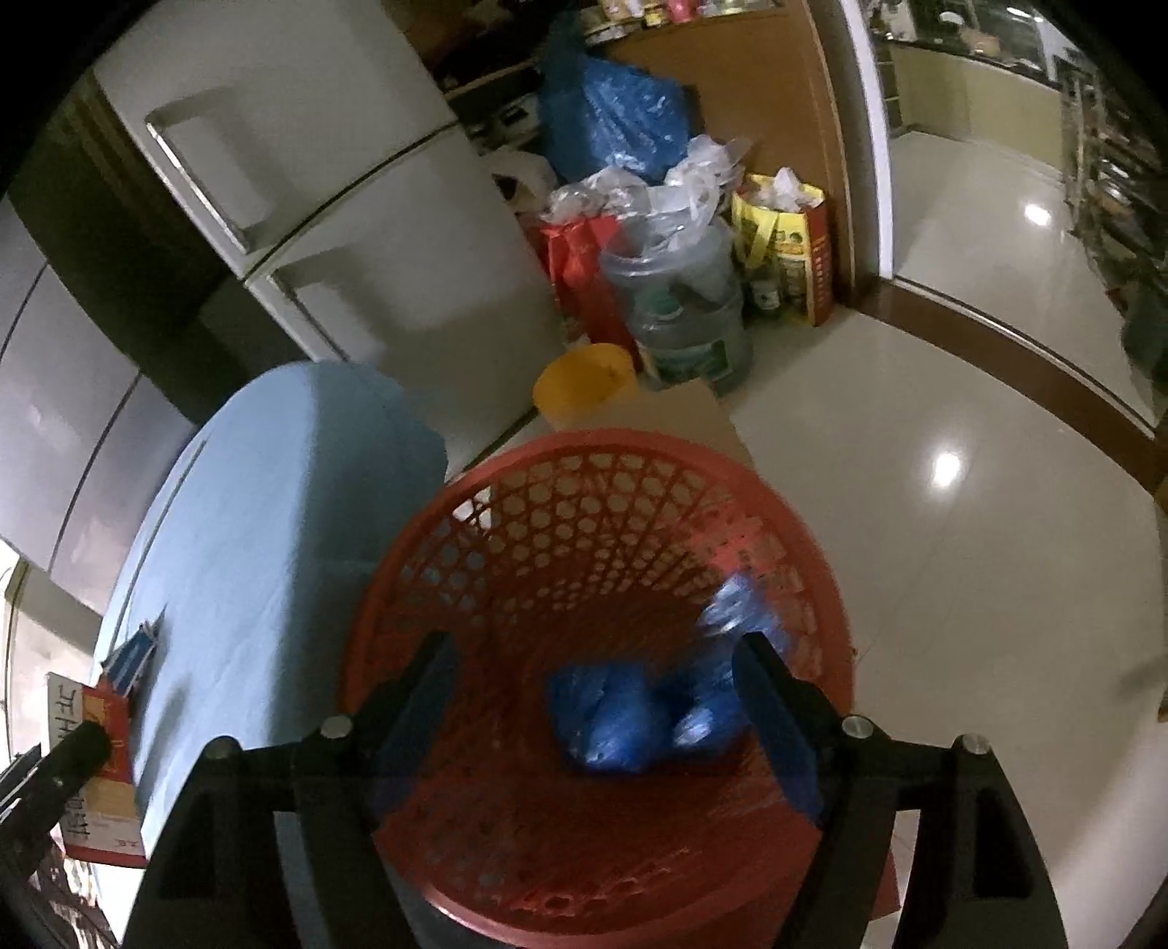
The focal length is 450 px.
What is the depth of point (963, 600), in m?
0.537
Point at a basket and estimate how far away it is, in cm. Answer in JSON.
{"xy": [582, 545], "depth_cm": 27.6}
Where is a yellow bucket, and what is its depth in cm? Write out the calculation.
Pixel: (598, 374)
Endpoints: (536, 406), (631, 357)
Apparent size = sqrt((631 - 536)^2 + (406 - 357)^2) = 107 px
Real size ≈ 19.6 cm
Distance from the camera = focal length * real size / apparent size = 450 * 19.6 / 107 = 82.4 cm
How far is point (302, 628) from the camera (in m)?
0.180
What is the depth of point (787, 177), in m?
0.732
